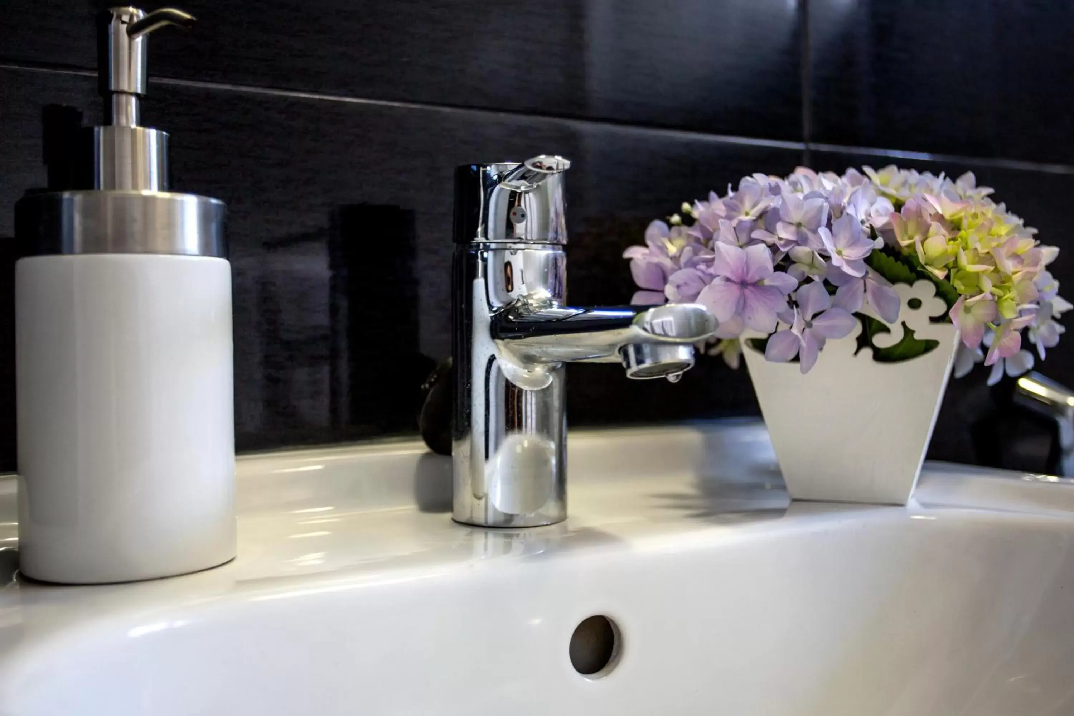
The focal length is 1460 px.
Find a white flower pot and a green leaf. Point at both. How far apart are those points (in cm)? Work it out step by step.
White flower pot: pixel (858, 410), depth ≈ 62.4 cm
Green leaf: pixel (911, 275), depth ≈ 60.6 cm
Offset in the image plane ≈ 5.9 cm
Depth offset = 62.4 - 60.6 = 1.8 cm
Straight-line distance = √(offset in the image plane² + depth offset²) = √(5.9² + 1.8²) = 6.2 cm
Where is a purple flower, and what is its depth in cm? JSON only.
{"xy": [746, 287], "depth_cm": 58.3}
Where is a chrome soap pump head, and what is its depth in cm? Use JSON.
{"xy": [121, 102], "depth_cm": 50.9}
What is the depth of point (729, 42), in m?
0.73
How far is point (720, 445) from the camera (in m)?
0.71
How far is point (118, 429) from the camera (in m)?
0.50
